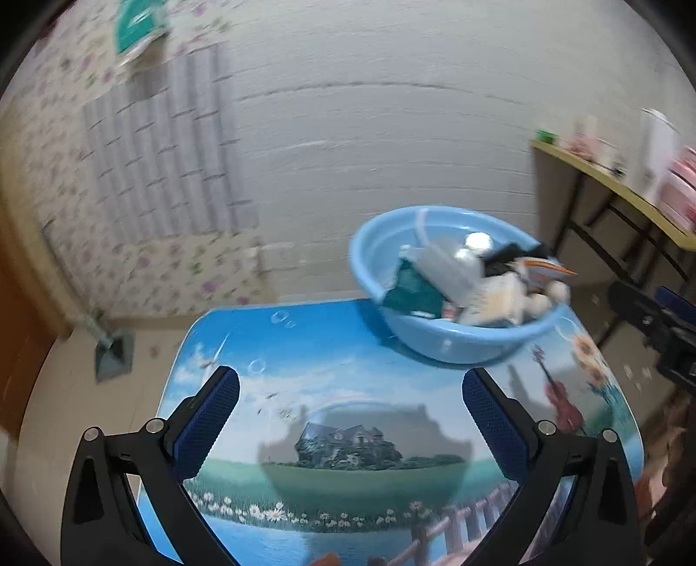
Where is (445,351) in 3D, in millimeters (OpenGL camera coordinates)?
(92, -58, -242)

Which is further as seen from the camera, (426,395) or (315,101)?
(315,101)

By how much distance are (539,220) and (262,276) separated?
1.061 m

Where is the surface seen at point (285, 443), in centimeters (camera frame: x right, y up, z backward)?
(-6.0, -14.1, -21.3)

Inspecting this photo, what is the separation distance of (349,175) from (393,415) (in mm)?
644

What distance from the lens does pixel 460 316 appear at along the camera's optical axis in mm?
230

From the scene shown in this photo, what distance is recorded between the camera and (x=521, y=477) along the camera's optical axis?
0.050 m

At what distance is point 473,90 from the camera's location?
0.525 m

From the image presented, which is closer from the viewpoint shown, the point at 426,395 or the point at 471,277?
the point at 471,277

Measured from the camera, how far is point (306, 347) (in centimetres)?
30.3

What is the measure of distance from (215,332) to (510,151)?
2.960 feet

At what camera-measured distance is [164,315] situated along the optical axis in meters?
1.004

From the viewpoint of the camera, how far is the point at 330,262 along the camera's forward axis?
2.921 feet

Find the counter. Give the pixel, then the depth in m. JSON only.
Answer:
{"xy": [348, 348], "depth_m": 0.300}

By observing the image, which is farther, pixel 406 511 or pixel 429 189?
pixel 429 189

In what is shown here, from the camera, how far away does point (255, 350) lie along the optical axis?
0.301 m

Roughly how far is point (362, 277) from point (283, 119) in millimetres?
579

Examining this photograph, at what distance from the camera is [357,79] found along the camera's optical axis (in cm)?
51.8
